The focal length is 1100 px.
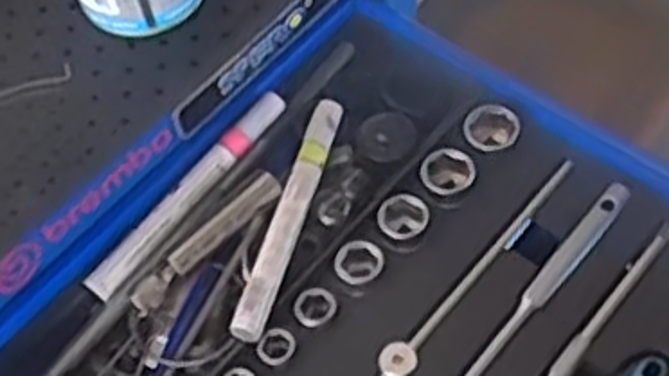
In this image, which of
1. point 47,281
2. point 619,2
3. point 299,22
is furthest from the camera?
point 619,2

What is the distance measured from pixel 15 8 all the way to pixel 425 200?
23.1 centimetres

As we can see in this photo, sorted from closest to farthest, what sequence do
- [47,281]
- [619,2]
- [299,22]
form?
[47,281] → [299,22] → [619,2]

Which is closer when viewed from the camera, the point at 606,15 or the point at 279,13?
the point at 279,13

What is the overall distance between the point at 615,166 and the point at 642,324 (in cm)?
9.1

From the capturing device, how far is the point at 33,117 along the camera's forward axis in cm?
52.9

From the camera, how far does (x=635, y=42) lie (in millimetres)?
1845

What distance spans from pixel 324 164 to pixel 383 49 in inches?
3.46

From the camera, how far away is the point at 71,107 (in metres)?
0.53

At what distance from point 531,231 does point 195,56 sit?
0.631ft

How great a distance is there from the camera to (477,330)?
0.54m

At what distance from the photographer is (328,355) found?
1.750ft

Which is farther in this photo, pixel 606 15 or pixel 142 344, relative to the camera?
pixel 606 15

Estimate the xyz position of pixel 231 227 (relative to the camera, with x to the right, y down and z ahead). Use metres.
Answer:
(-0.052, 0.020, 0.557)

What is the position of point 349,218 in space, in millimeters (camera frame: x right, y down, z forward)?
(8, 16, 566)

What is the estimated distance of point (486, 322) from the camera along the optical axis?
0.54m

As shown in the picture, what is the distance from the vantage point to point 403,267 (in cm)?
55.4

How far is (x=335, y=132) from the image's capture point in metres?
0.59

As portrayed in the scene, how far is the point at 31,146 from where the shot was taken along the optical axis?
520 millimetres

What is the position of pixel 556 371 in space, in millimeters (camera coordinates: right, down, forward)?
(106, 88, 520)

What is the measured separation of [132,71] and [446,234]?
0.583ft

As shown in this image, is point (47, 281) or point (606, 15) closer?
point (47, 281)

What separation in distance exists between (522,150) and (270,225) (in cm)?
14.4
